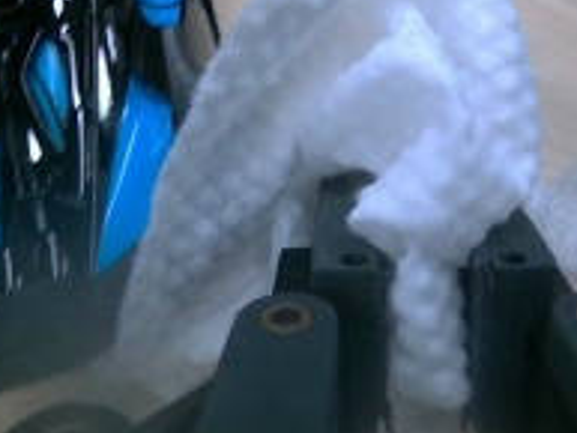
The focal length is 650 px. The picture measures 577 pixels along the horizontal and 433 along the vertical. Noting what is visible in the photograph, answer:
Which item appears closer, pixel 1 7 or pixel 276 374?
pixel 276 374

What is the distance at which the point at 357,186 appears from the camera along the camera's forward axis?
0.236 feet

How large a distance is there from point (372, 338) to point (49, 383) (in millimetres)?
72

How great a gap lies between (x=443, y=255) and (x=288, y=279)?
0.66 inches

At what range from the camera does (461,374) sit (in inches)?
2.67

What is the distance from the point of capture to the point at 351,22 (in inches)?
2.87

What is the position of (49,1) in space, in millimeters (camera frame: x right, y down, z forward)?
(-40, -36, 110)

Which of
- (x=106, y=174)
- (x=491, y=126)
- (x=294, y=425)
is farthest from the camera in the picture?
(x=106, y=174)

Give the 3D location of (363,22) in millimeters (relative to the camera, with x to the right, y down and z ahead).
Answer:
(9, -22, 72)

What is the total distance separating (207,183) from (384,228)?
0.024 metres

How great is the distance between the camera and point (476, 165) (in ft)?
0.213

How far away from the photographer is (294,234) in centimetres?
7.6

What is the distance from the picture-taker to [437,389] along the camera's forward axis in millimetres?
68

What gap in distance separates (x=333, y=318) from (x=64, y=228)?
0.179ft

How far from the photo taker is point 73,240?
98mm

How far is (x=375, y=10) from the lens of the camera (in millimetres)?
72

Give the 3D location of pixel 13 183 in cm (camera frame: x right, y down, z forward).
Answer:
(-4.1, -0.5, 10.2)

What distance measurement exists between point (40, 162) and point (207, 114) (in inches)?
1.51

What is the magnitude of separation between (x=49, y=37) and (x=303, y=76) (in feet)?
0.180

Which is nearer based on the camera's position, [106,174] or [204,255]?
[204,255]

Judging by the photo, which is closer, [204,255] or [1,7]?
[204,255]

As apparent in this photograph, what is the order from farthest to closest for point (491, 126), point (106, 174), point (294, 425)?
point (106, 174) > point (491, 126) > point (294, 425)

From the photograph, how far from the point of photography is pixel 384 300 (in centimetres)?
6.6
